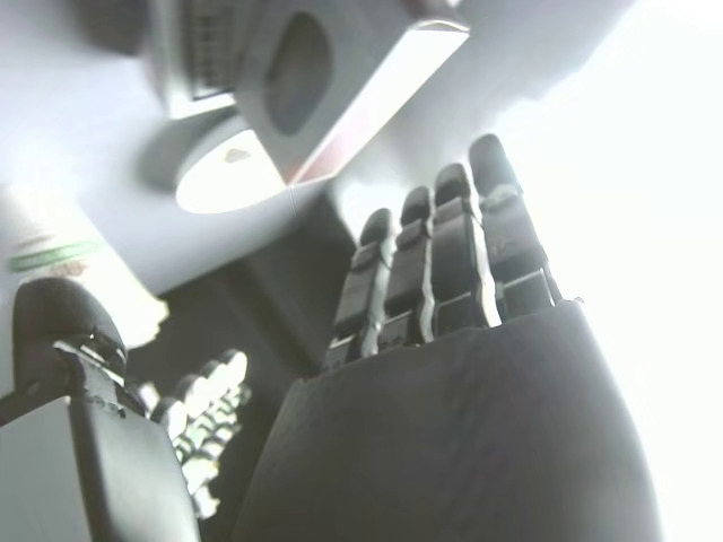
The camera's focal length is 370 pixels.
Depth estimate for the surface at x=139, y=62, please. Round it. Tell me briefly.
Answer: From where the picture was taken, the surface at x=139, y=62 is about 0.24 m away.
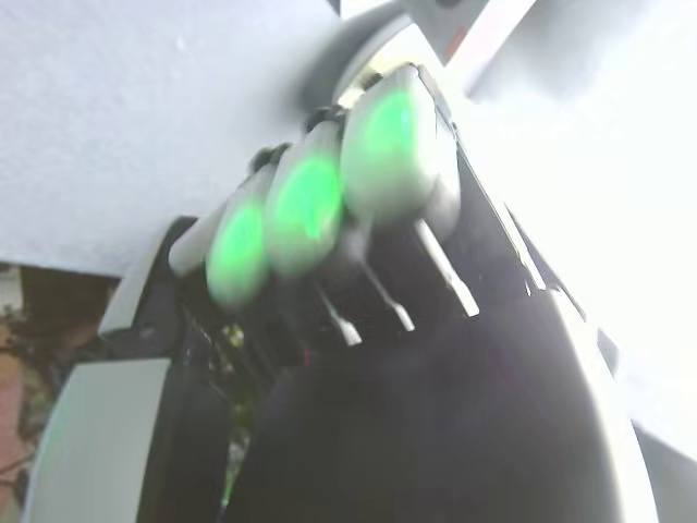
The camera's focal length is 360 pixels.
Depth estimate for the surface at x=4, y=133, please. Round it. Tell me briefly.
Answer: From where the picture was taken, the surface at x=4, y=133 is about 0.24 m away.
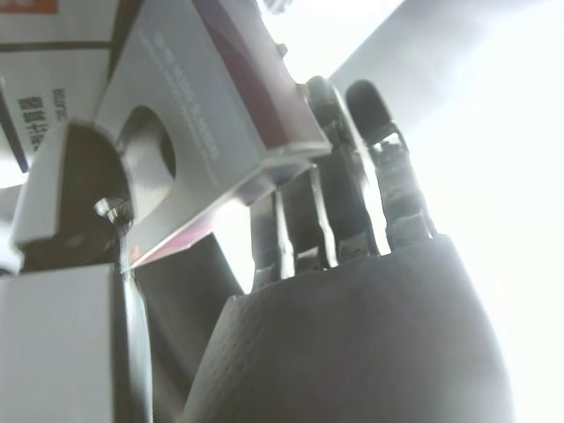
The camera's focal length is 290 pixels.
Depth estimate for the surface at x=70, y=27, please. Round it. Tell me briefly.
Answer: From where the picture was taken, the surface at x=70, y=27 is about 0.09 m away.
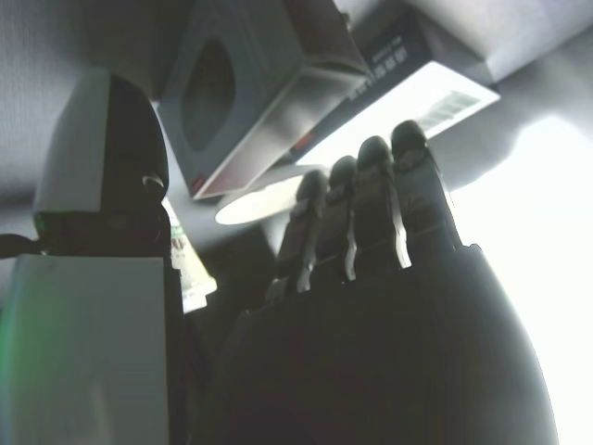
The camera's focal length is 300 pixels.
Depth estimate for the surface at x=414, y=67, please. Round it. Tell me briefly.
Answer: From where the picture was taken, the surface at x=414, y=67 is about 0.20 m away.
